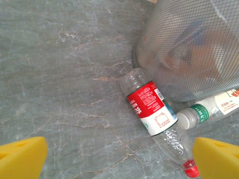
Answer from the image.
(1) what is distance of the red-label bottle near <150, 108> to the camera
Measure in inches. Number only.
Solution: 10.5
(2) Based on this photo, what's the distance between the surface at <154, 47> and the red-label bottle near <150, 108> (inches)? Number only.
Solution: 4.6
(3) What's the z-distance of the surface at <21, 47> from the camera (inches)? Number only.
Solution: 11.6
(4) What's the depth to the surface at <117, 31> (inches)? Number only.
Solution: 15.1
